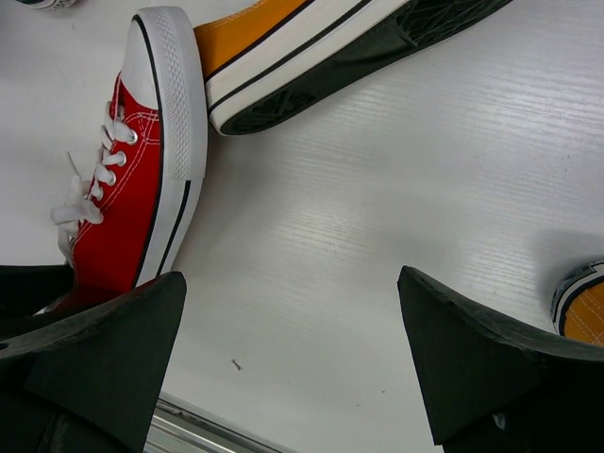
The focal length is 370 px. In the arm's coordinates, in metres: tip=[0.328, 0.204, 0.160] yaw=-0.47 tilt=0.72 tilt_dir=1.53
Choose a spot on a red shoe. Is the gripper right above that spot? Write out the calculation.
Red shoe: pixel (123, 222)
Going straight down, the gripper lands at: (359, 216)
Offset right in the picture ~ -0.137 m
Offset up in the picture ~ 0.004 m
Picture right, in the arm's axes = (cos(yaw), sin(yaw)) = (cos(-0.47), sin(-0.47)) = (0.892, -0.453)
Picture up, in the arm's axes = (-sin(yaw), cos(yaw)) = (0.453, 0.892)
Move = offset right * picture right + offset up * picture up = -0.137 * (0.892, -0.453) + 0.004 * (0.453, 0.892) = (-0.120, 0.066) m
Goal = tip + move = (0.328, 0.204) + (-0.120, 0.066) = (0.208, 0.270) m
Length of the move = sqrt((-0.120)**2 + 0.066**2) = 0.137 m
Lined up (within 0.02 m)? 0.137 >= 0.02, so no
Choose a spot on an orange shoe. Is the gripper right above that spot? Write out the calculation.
Orange shoe: pixel (279, 56)
Going straight down, the gripper lands at: (359, 216)
Offset right in the picture ~ -0.026 m
Offset up in the picture ~ 0.095 m
Picture right, in the arm's axes = (cos(yaw), sin(yaw)) = (cos(-0.47), sin(-0.47)) = (0.892, -0.453)
Picture up, in the arm's axes = (-sin(yaw), cos(yaw)) = (0.453, 0.892)
Move = offset right * picture right + offset up * picture up = -0.026 * (0.892, -0.453) + 0.095 * (0.453, 0.892) = (0.020, 0.097) m
Goal = tip + move = (0.328, 0.204) + (0.020, 0.097) = (0.348, 0.301) m
Length of the move = sqrt(0.020**2 + 0.097**2) = 0.099 m
Lined up (within 0.02 m)? 0.099 >= 0.02, so no
